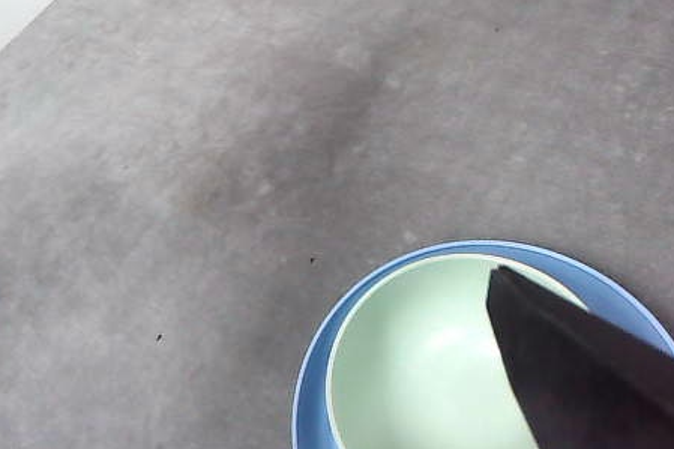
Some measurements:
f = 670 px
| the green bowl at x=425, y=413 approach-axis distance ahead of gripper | 18.8 centimetres. |
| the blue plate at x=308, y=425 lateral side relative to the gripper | Right. |
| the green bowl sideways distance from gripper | Right by 10.2 centimetres. |
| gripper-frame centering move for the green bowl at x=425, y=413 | Right by 10.2 centimetres, then down by 21.1 centimetres. |
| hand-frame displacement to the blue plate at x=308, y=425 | Right by 3.8 centimetres, then down by 22.1 centimetres, then forward by 18.9 centimetres. |
